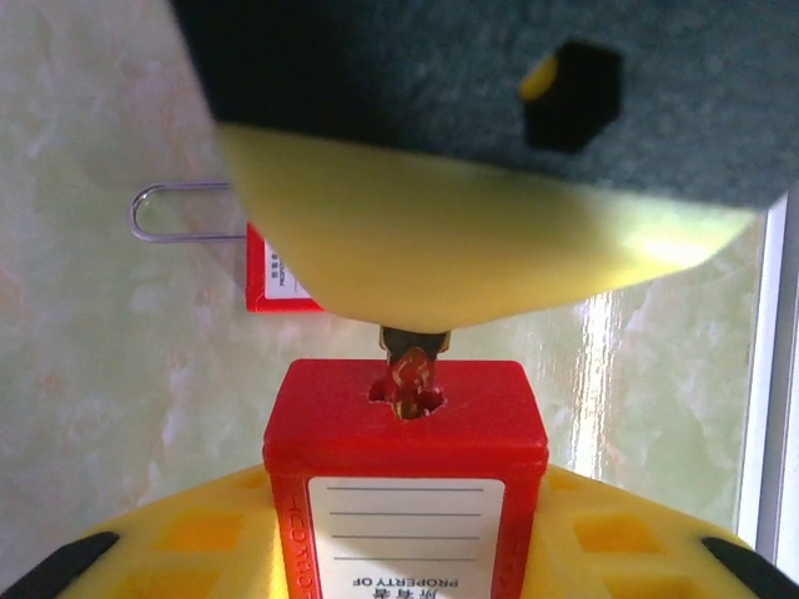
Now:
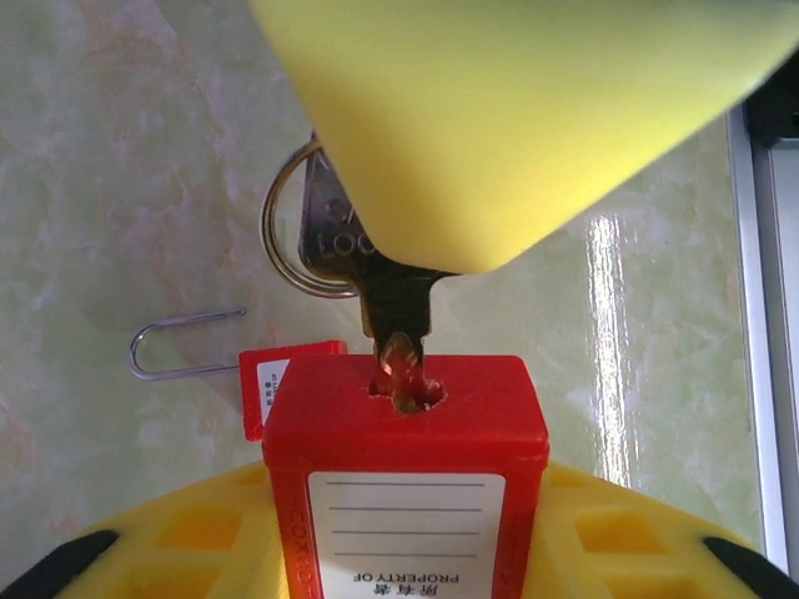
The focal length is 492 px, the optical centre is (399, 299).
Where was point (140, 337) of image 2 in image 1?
[143, 196]
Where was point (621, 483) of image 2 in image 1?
[618, 398]
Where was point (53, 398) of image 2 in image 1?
[45, 251]
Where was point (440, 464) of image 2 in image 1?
moved
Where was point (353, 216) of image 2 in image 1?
moved
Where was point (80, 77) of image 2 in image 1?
out of view
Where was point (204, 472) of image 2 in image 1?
[198, 342]
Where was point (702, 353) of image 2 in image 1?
[718, 280]
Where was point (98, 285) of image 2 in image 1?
[100, 138]
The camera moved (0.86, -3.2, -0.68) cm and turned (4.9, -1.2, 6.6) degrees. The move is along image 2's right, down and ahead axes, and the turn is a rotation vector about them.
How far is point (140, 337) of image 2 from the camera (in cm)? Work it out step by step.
Match in image 1: (143, 196)
Lens distortion: small
Without the rotation = (143, 196) rotated by (-4.9, 1.2, -6.6) degrees = (151, 269)
Shift in y = 269 - 337 = -68 px
Pixels from centre = 269 - 299 = -30 px
Depth = (focal length * move down - pixels from centre * move ahead) / shift = (492 * (-3.2) - (-30) * (-0.68)) / (-68) = (-1574.4 - 20.4) / (-68) = -1594.8 / (-68) = 23.5 cm
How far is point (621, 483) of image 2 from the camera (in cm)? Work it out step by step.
Match in image 1: (618, 398)
Lens distortion: small
Without the rotation = (618, 398) rotated by (-4.9, 1.2, -6.6) degrees = (648, 416)
Shift in y = 416 - 483 = -67 px
Pixels from centre = 416 - 299 = 117 px
Depth = (focal length * move down - pixels from centre * move ahead) / shift = (492 * (-3.2) - 117 * (-0.68)) / (-67) = (-1574.4 - (-79.56)) / (-67) = -1494.84 / (-67) = 22.3 cm
